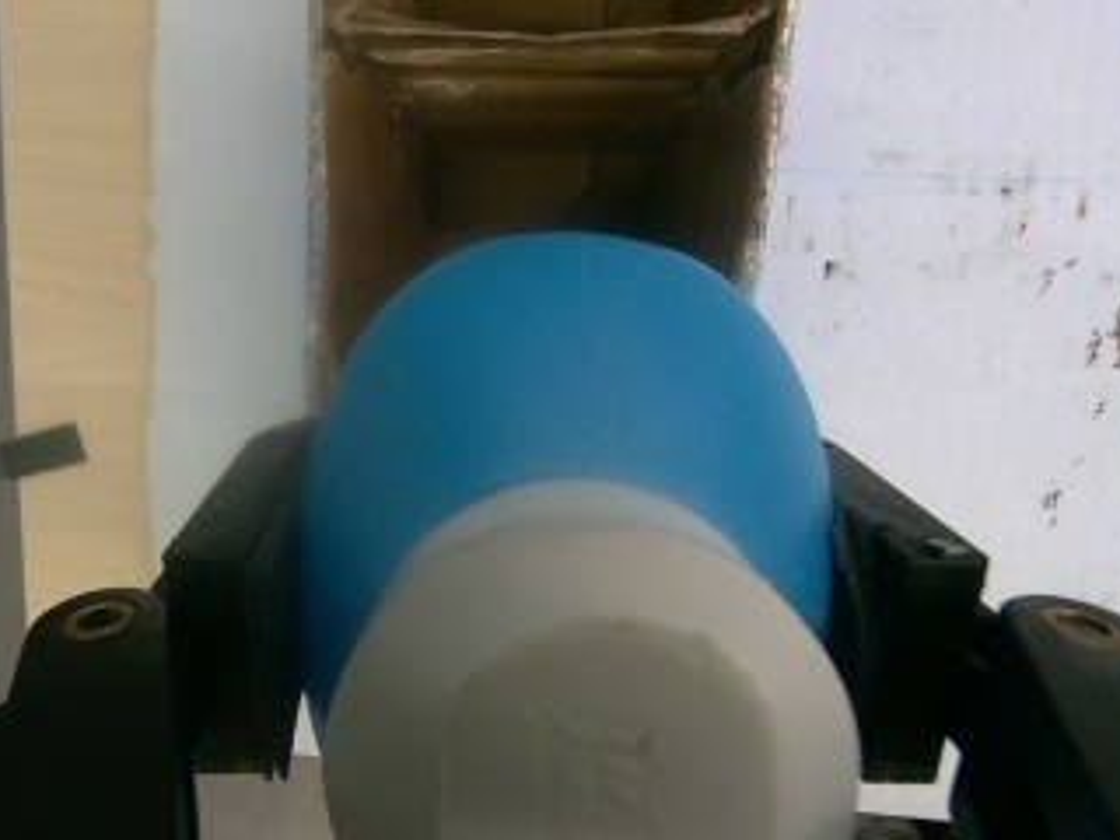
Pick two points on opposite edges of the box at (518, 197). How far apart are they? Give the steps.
Actual size ≈ 10.2 cm
Edge pixels: (316, 197), (764, 197)
Apparent size = 764 − 316 = 448 px
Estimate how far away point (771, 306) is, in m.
0.332
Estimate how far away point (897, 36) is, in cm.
31.0
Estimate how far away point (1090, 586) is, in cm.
34.0
